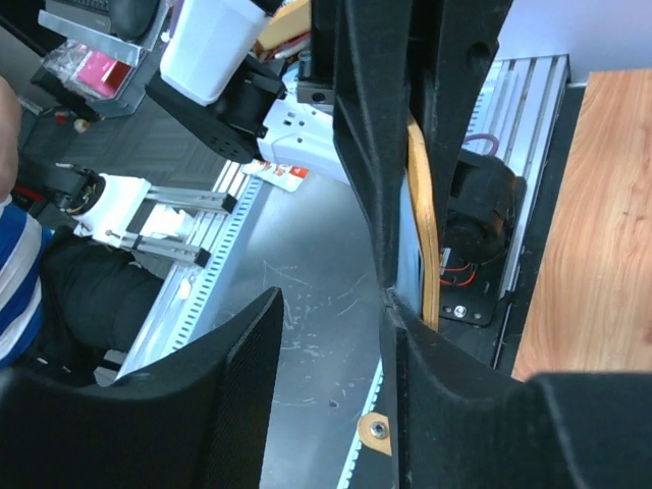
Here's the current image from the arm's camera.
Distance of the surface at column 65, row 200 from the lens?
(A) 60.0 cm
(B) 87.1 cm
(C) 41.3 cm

B

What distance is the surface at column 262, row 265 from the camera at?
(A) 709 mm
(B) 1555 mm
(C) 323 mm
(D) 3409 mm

A

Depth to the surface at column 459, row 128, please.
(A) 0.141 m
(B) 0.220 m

A

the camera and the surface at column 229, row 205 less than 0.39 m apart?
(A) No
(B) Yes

A

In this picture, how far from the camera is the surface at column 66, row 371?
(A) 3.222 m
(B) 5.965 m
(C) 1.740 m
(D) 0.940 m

D

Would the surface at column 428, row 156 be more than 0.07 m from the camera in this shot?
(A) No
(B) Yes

B

